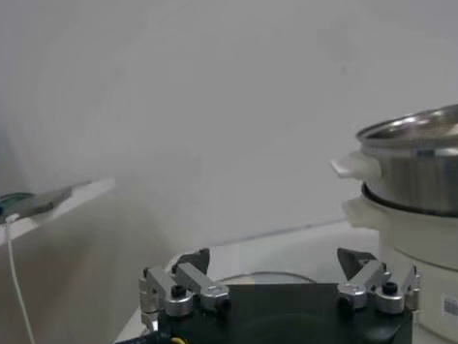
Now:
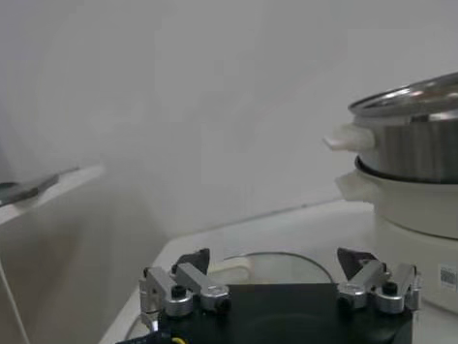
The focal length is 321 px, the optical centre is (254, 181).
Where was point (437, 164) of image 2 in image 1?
[441, 197]
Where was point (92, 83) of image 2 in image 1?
[108, 100]
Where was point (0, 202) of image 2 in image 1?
[17, 215]
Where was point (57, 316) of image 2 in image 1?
[60, 326]
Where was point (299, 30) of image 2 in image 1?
[310, 55]
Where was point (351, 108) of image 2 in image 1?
[358, 136]
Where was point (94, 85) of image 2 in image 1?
[109, 101]
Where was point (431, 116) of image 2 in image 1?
[437, 151]
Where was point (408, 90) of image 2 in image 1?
[414, 118]
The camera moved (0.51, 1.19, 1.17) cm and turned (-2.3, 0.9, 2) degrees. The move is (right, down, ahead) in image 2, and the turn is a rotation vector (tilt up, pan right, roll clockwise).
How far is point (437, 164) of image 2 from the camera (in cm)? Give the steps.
Match in image 1: (441, 197)
Lens distortion: small
Without the rotation = (441, 197) rotated by (2.3, -0.9, -2) degrees = (434, 178)
Disparity in y = 178 - 164 = 14 px
Pixels from centre = 178 - 181 = -3 px
Depth = (focal length · move down - pixels from centre · move ahead) / disparity = (321 · 1.19 - (-3) · 1.17) / 14 = (381.99 - (-3.51)) / 14 = 385.5 / 14 = 27.5 cm
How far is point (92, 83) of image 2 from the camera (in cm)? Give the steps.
Match in image 1: (108, 100)
Lens distortion: small
Without the rotation = (108, 100) rotated by (2.3, -0.9, -2) degrees = (97, 91)
Disparity in y = 91 - 83 = 8 px, too small to triangulate
Depth by eye ≈ 69.4 cm
